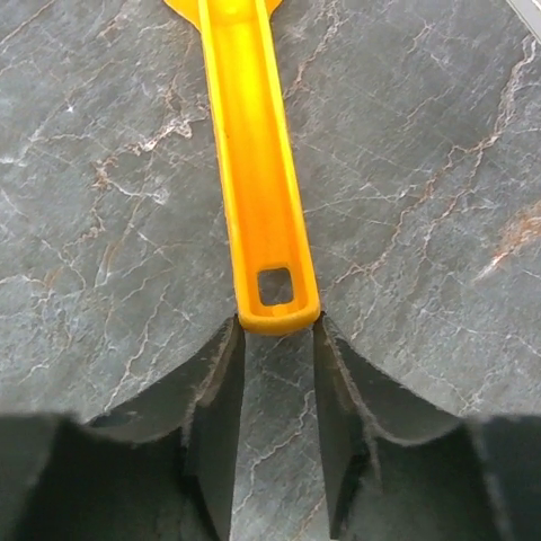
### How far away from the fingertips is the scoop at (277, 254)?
2 cm.

